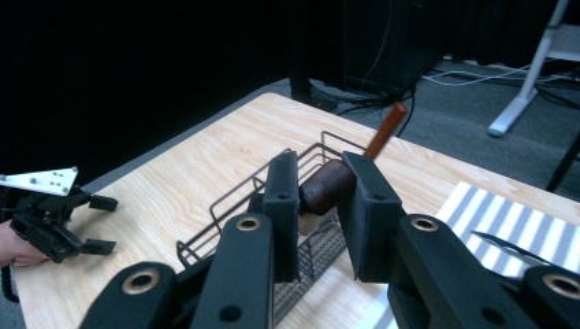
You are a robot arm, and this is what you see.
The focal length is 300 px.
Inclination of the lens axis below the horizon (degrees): 41
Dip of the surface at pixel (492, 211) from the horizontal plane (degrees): 2
